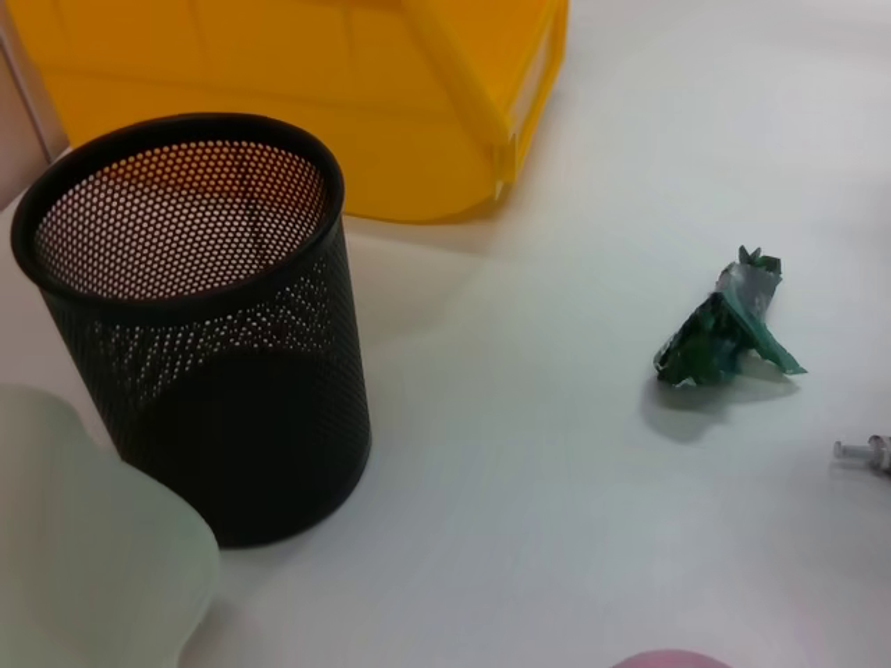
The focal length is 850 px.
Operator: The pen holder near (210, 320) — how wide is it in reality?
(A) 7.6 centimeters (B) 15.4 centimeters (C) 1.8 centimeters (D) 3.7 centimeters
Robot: (A)
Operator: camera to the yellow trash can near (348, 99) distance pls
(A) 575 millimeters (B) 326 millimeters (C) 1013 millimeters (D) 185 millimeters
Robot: (B)
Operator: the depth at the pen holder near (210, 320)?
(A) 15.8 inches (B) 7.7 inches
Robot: (B)
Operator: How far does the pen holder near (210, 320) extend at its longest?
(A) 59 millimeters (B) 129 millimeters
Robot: (B)
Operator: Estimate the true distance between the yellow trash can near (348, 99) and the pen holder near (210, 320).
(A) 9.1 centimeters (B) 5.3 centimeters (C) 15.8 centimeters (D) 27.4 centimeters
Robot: (C)
